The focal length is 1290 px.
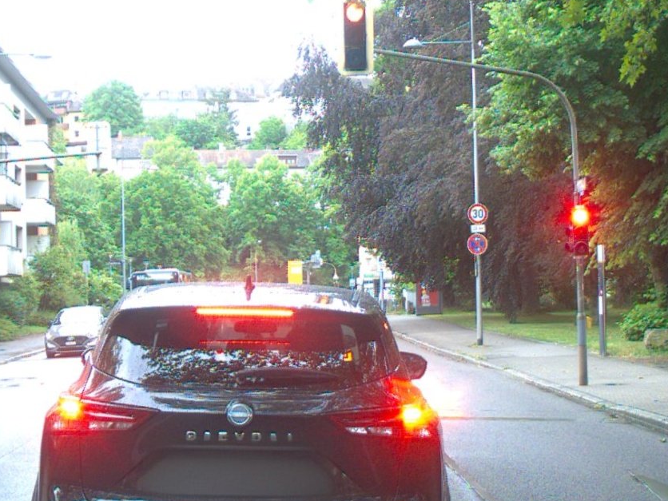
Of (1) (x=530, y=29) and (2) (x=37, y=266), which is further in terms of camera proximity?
(2) (x=37, y=266)

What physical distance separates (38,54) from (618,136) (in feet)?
57.8

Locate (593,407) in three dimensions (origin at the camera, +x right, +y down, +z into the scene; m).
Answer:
(3.89, 2.25, 19.43)

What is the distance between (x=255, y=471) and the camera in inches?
200

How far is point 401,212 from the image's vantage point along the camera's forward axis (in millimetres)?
54951

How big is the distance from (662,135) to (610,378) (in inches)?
408

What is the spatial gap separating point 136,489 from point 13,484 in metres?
6.18

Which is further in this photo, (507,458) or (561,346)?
(561,346)

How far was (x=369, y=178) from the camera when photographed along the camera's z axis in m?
58.3

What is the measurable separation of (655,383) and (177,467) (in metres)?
18.7

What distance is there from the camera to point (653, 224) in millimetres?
34594

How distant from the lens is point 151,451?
5193 mm

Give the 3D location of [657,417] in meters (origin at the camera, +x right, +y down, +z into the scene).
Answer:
(4.31, 2.13, 17.28)

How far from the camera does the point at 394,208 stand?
185 feet

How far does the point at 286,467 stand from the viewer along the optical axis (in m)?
5.09

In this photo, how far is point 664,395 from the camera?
65.8ft

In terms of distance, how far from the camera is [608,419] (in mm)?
17590

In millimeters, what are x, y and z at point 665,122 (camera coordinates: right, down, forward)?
(8497, -3126, 33465)

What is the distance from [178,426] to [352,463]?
0.71 m

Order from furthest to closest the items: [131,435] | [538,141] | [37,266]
1. [37,266]
2. [538,141]
3. [131,435]

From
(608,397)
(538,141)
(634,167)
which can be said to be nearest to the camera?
(608,397)

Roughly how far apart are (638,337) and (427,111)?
25.5 metres

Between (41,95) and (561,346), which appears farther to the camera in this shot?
(41,95)
